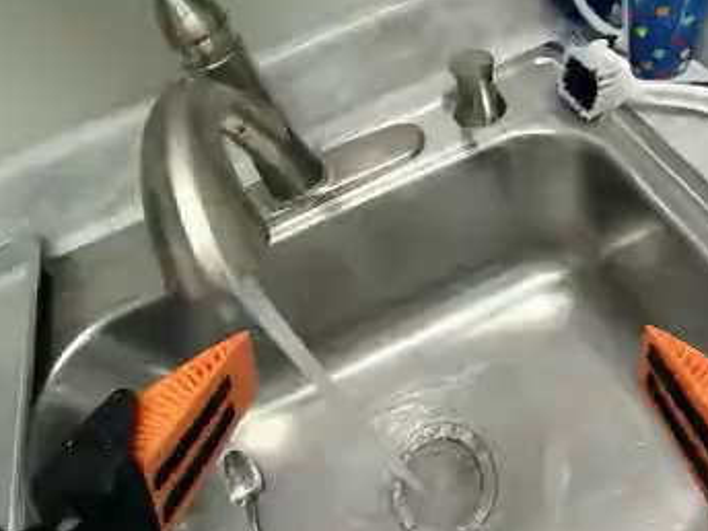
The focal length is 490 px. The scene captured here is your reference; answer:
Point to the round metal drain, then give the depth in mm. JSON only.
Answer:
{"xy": [445, 486], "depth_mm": 516}

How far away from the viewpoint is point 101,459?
5.13 inches

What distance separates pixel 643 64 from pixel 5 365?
0.644 metres

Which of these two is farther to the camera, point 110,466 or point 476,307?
point 476,307

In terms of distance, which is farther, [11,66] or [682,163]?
[11,66]

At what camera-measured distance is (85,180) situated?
52.9 cm

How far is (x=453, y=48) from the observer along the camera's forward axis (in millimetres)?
507

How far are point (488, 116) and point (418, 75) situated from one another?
0.107 m

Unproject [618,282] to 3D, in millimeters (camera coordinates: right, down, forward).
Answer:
(277, 19, 479)

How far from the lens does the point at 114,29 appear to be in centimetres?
44.8

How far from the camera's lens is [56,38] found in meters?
0.443

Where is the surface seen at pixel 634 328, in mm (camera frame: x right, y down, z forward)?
(295, 67, 480)

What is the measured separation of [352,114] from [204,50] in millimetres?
203

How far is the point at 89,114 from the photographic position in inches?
19.76

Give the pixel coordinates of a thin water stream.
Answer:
[293,342]

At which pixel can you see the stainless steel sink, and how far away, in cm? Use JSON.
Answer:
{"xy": [610, 334], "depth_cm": 50.2}

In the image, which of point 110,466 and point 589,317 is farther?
point 589,317

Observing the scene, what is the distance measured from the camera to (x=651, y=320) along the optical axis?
0.446 meters

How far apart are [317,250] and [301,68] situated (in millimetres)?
182

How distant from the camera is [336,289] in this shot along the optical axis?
53.2cm
